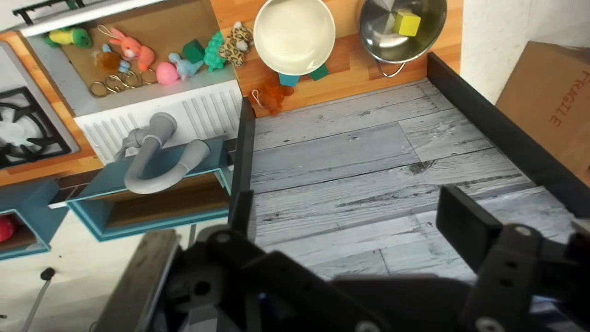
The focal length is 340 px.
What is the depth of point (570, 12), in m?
1.105
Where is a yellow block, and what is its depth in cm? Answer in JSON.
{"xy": [406, 23], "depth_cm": 53.1}
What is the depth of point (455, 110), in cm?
51.4
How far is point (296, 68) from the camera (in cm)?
54.5
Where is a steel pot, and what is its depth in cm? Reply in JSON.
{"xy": [401, 50], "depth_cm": 55.2}
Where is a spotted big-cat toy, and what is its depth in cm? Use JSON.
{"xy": [235, 44], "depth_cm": 53.8}
